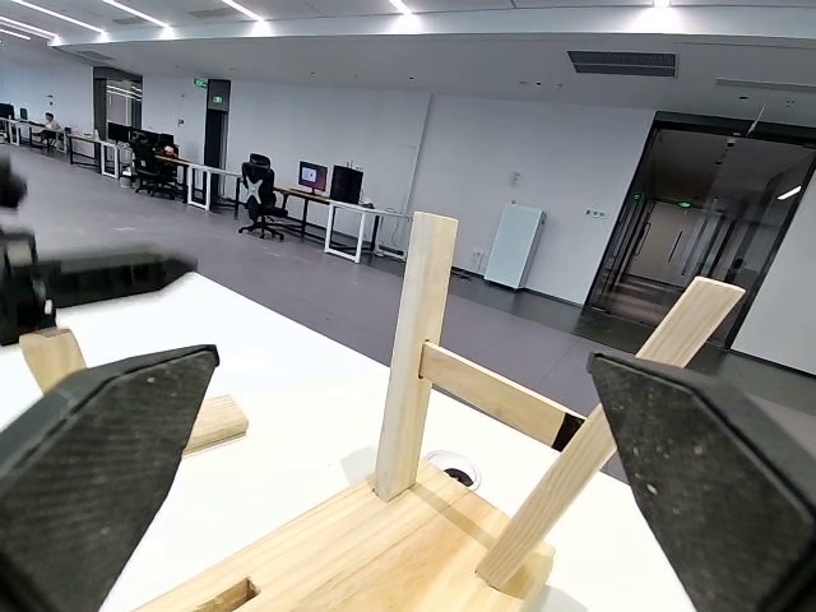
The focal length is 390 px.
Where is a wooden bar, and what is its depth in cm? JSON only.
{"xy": [517, 407], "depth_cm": 24.5}
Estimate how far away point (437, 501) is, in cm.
30.7
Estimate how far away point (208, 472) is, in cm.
30.8
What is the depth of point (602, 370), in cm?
8.9
